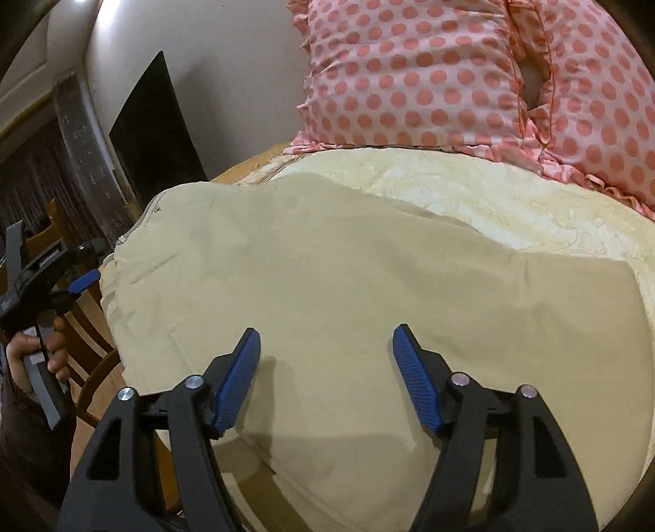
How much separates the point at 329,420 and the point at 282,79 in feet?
2.546

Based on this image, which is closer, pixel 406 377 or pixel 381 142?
pixel 406 377

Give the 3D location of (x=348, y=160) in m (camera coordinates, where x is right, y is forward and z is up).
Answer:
(0.036, 0.384, 0.174)

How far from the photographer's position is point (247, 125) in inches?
29.69

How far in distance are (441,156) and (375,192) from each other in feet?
0.491

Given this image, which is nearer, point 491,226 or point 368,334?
point 368,334

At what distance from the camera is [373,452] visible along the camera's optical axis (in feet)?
0.281

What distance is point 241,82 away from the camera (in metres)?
0.638

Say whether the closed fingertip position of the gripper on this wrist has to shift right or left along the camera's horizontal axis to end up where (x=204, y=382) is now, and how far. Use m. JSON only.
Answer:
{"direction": "left", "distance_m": 0.041}

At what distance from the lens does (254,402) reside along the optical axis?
115mm

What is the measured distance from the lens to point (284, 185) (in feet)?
0.914

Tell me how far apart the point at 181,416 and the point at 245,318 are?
0.110 meters

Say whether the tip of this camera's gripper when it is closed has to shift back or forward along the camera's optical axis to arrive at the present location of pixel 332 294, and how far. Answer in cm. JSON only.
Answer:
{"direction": "forward", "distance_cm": 3.2}

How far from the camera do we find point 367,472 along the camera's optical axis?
7.8cm

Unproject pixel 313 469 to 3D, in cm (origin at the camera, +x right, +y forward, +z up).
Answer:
(-0.6, 8.4, -8.8)

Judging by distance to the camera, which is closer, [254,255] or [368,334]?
[368,334]

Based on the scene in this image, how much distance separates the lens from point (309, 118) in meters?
0.485

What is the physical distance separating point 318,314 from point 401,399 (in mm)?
72

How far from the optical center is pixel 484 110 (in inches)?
10.66

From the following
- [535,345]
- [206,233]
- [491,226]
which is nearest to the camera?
[535,345]

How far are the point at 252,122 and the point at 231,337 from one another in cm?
81.5

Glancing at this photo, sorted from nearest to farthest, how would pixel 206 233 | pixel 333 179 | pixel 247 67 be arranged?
pixel 206 233 → pixel 333 179 → pixel 247 67

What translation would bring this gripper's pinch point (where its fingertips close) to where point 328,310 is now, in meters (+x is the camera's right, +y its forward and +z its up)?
(0.000, 0.024, 0.010)

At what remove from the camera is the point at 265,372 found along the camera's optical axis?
12.9 cm

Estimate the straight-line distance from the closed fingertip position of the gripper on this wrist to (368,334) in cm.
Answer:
2.3

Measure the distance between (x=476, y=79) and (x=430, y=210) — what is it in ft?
0.903

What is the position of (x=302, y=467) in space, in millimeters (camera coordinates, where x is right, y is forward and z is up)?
(-11, 86, -89)
